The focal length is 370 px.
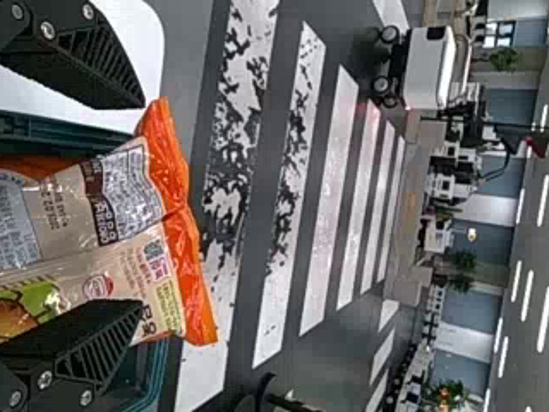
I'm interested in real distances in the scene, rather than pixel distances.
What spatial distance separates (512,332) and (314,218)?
33.035 ft

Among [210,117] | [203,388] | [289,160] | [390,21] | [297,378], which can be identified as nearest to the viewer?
[210,117]

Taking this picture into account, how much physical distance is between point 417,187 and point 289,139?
5325mm

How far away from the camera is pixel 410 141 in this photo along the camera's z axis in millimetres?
5977

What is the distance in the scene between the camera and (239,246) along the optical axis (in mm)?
2071

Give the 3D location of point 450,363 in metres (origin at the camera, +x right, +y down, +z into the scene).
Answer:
(6.163, 5.511, 12.911)

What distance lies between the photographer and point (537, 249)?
8671mm

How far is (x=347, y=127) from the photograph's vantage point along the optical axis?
133.22 inches

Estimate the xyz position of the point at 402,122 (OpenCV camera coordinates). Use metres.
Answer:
(1.912, -1.246, 5.530)

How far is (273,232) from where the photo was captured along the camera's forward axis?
240.3 cm

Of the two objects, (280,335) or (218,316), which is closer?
(218,316)

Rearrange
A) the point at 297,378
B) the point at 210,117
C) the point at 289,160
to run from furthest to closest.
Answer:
the point at 297,378 → the point at 289,160 → the point at 210,117

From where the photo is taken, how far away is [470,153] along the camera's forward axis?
28.887 feet

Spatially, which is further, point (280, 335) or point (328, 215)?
point (328, 215)

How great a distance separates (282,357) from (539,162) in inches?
424.40

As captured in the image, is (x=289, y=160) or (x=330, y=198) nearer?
(x=289, y=160)

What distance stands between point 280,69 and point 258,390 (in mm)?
2109

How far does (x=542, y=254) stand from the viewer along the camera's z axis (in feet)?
26.407

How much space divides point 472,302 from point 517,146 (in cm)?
927.2

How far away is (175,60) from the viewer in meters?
1.456

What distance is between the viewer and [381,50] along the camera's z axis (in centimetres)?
397.6

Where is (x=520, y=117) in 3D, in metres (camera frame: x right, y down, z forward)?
(8.095, -2.910, 12.038)

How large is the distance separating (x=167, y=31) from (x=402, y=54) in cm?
305.9
